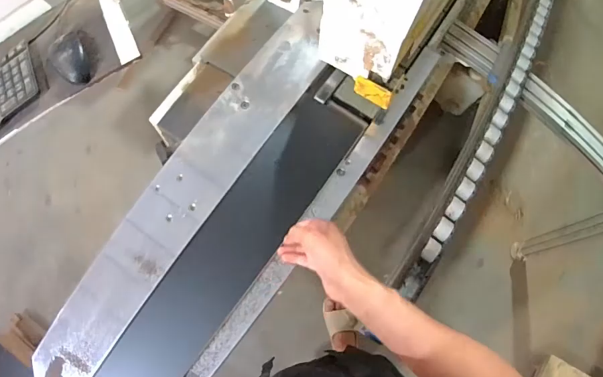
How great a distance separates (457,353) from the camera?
40.8 cm

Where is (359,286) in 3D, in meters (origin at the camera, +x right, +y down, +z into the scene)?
(0.067, 0.109, 0.455)

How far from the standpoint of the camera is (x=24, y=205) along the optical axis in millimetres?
1537

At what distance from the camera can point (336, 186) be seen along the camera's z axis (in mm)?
633

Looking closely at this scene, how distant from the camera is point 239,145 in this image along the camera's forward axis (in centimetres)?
63.2

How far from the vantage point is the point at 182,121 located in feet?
3.322

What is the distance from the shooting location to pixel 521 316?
142.9 centimetres

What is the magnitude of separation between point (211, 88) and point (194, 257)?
58.6cm

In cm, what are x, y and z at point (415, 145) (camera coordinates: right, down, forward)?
(49.2, -19.3, 173.3)

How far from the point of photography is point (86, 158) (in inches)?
62.06

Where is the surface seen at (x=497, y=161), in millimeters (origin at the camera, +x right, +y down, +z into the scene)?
(836, -139, 1609)

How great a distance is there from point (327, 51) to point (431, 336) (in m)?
0.414

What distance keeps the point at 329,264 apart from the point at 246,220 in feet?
0.594

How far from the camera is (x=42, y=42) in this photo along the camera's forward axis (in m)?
0.586

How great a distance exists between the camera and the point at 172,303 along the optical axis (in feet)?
1.850

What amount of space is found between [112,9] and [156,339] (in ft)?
1.776
